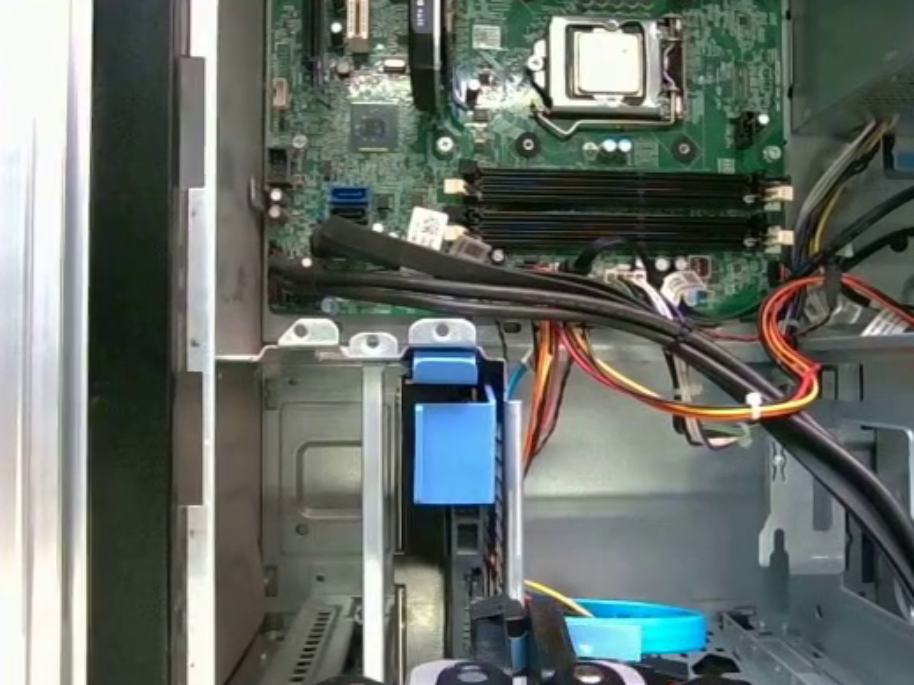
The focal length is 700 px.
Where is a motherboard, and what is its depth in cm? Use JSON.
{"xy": [501, 92], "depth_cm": 32.7}
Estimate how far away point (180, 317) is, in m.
0.164
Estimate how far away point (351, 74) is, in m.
0.322
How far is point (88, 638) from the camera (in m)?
0.157
